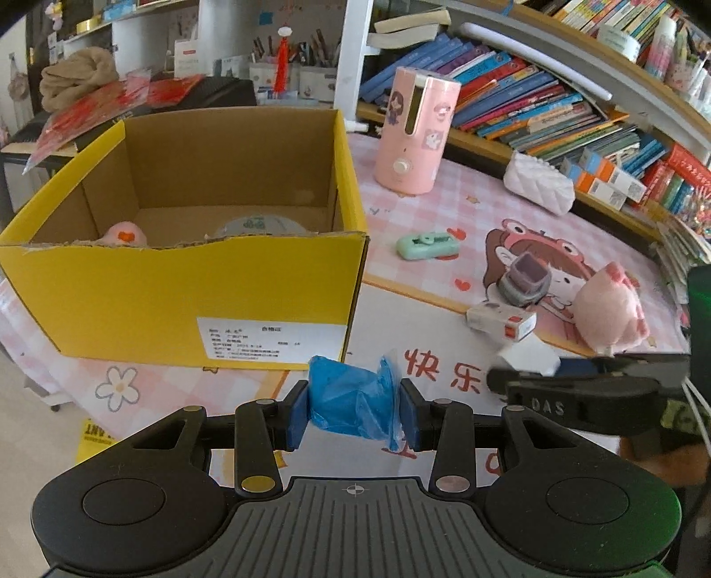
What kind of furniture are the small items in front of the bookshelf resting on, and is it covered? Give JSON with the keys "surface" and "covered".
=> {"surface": "table or desk", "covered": true}
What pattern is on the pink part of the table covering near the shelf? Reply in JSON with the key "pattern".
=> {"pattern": "checked"}
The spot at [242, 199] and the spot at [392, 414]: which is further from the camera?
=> the spot at [242, 199]
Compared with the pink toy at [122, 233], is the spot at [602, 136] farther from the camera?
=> yes
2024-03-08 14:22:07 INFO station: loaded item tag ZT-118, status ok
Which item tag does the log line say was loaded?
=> ZT-118
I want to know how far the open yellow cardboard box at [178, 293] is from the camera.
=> 15.7 centimetres
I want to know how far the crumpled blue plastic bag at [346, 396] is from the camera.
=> 13.6 centimetres
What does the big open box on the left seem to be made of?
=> It seems to be made of cardboard.
